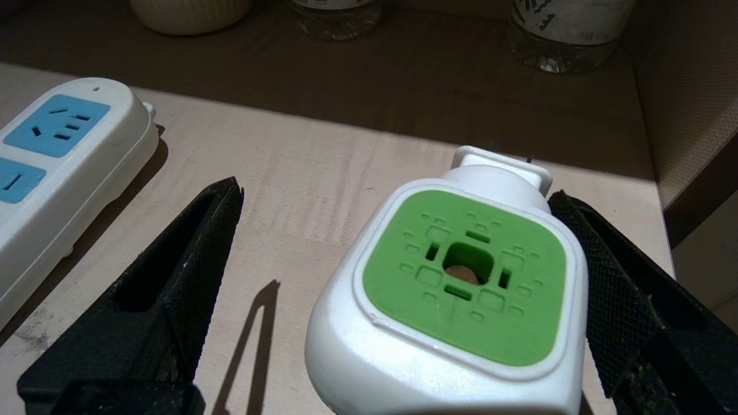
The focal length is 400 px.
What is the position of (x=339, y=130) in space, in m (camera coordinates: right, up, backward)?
(-0.017, 0.044, -0.231)

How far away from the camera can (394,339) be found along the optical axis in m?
0.068

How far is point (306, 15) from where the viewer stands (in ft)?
0.918

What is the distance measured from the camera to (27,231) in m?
0.151

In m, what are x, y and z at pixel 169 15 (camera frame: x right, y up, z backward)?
(-0.141, 0.136, -0.283)

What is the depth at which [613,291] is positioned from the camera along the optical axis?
0.085m

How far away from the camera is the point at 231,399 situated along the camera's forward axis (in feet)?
0.452

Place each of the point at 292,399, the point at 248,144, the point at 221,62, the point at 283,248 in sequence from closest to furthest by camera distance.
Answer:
the point at 292,399, the point at 283,248, the point at 248,144, the point at 221,62

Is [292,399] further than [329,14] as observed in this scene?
No

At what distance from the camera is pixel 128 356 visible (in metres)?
0.061

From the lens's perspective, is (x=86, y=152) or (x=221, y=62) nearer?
(x=86, y=152)

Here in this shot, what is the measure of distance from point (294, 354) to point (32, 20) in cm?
36.3

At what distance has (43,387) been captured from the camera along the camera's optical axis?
0.056m

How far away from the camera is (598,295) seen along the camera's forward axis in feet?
0.293

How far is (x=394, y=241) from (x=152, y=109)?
0.194 m

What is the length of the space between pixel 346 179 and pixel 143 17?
0.718ft

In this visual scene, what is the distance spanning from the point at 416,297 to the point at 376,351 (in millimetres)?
12

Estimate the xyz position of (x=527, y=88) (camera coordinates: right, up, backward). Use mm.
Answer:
(99, 74, -254)

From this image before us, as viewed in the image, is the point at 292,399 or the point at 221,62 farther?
the point at 221,62

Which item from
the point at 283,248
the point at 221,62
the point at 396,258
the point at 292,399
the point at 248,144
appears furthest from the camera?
the point at 221,62

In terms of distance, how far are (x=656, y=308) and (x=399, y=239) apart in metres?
0.053

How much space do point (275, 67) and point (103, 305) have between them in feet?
0.758

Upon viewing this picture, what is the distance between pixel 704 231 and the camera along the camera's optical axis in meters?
0.189
